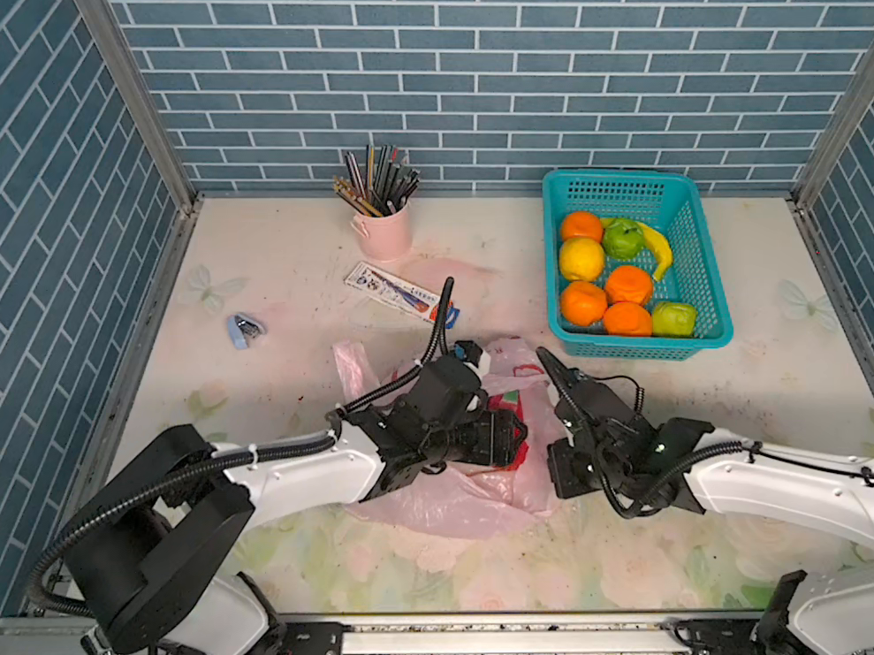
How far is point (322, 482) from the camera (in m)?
0.553
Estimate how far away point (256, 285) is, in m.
1.098
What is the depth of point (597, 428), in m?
0.663
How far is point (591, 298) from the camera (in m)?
1.014
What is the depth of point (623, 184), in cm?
113.8
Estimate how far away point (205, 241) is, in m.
1.167
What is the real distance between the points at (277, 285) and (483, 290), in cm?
34.7
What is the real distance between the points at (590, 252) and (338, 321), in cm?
43.0
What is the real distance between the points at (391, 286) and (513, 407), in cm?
32.5
